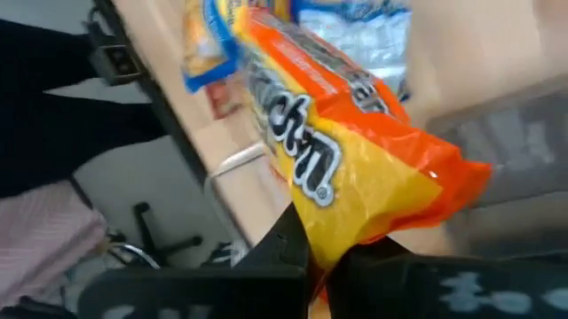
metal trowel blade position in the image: Can't see any metal trowel blade.
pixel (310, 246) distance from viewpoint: 2.7 inches.
